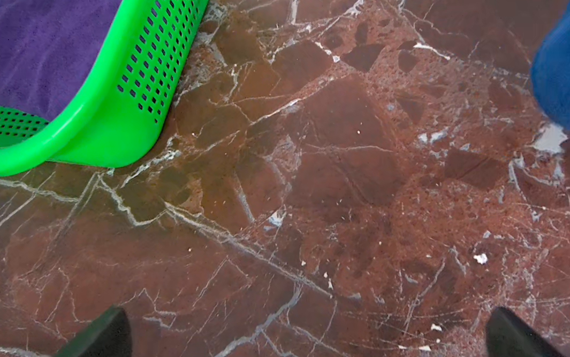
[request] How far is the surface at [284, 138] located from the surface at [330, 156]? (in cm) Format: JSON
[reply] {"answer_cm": 3.8}
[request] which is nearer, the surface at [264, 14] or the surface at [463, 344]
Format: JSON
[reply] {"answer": "surface at [463, 344]"}
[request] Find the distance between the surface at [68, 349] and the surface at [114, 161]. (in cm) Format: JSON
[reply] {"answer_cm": 21.6}
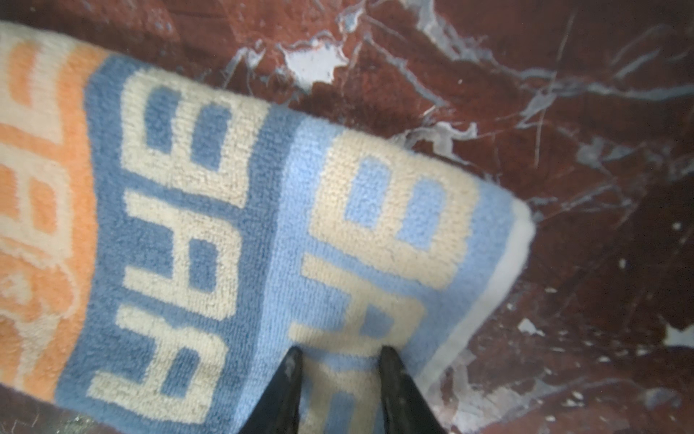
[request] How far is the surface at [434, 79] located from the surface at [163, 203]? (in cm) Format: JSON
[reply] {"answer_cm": 9.7}
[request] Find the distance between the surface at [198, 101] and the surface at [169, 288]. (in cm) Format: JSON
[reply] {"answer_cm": 6.2}
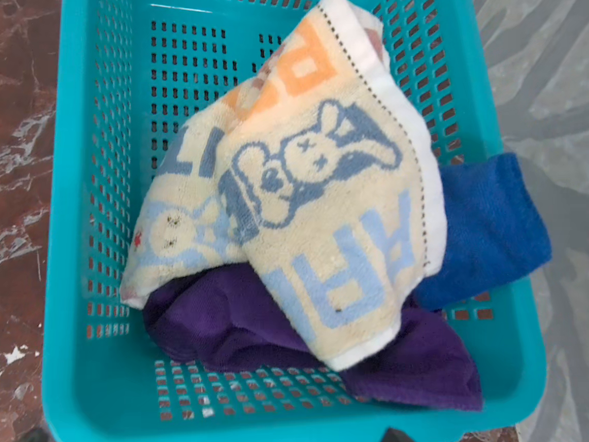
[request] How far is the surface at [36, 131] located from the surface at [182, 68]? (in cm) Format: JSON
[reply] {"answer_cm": 13.0}
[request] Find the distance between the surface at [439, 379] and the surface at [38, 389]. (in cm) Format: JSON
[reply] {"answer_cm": 24.2}
